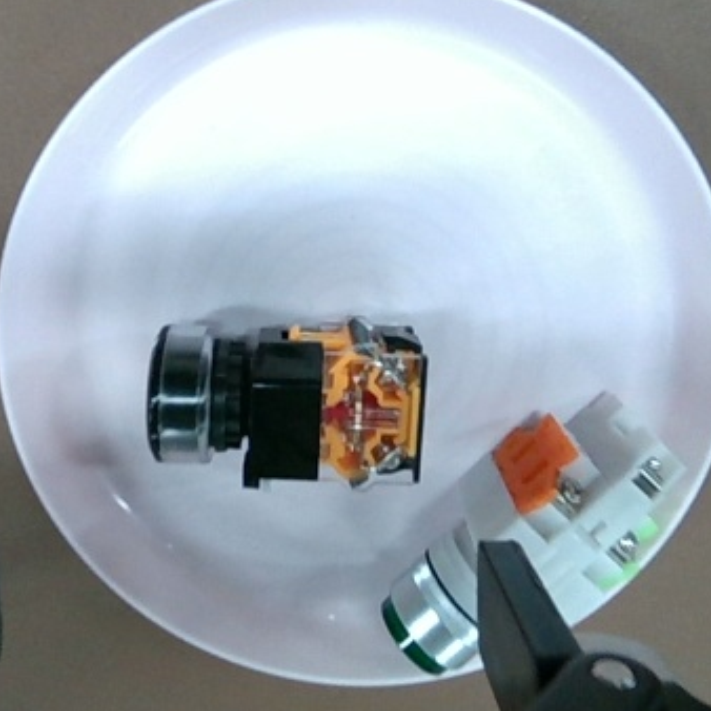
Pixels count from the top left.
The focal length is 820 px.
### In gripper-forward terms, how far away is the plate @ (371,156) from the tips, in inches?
2 in

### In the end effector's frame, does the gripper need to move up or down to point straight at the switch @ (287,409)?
Up

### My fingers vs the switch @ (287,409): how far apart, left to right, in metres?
Right 0.01 m

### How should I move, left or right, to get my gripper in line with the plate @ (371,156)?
Right

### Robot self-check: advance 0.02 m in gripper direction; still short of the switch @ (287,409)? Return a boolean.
True

